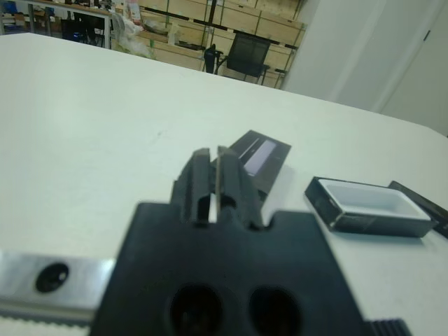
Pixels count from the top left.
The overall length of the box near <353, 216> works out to 4 inches.
